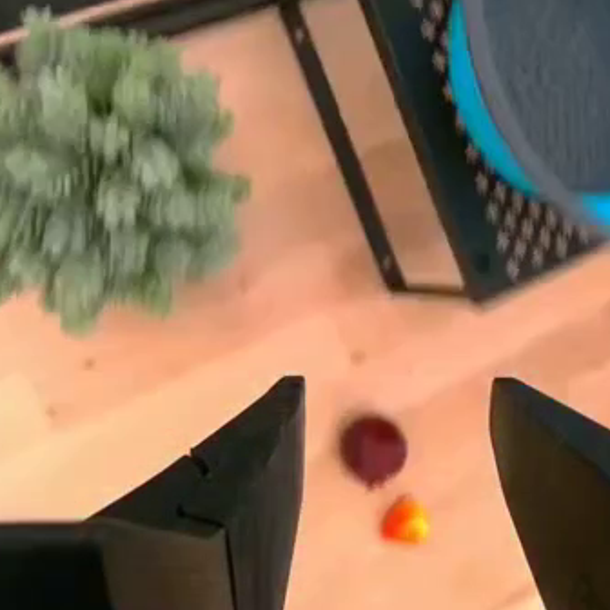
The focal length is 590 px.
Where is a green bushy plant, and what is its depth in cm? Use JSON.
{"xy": [95, 196], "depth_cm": 25.0}
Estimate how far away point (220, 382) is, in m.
0.40
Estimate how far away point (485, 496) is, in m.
0.47
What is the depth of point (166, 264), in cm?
28.6
